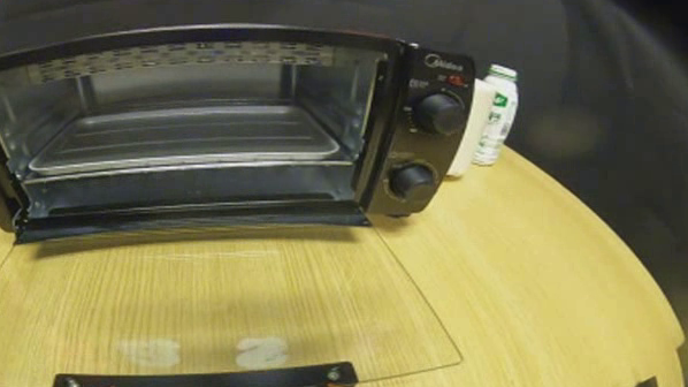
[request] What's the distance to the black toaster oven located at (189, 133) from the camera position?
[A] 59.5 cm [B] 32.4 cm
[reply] [B]
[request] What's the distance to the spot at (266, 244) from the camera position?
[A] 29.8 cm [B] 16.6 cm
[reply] [A]
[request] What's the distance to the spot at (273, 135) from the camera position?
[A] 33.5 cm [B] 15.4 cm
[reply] [A]
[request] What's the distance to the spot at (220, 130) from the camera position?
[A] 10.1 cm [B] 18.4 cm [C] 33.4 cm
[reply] [C]
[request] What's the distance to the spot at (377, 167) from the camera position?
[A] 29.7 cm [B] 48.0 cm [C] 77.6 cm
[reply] [A]
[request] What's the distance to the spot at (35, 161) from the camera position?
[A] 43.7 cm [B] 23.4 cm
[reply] [B]
